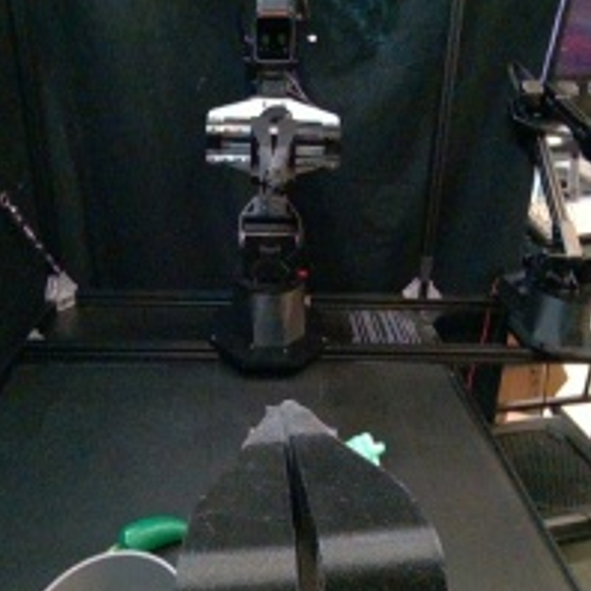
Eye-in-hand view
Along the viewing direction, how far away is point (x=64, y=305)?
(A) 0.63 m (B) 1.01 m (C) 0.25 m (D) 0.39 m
B
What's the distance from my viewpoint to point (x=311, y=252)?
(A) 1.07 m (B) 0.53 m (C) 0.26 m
A
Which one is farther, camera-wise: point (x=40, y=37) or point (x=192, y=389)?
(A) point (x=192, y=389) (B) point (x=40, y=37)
B
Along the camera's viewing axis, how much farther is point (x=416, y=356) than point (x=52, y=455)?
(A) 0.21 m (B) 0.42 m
A
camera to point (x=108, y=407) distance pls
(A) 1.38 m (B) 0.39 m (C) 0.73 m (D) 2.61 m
C
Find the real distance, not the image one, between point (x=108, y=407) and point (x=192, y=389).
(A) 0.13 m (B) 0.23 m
A
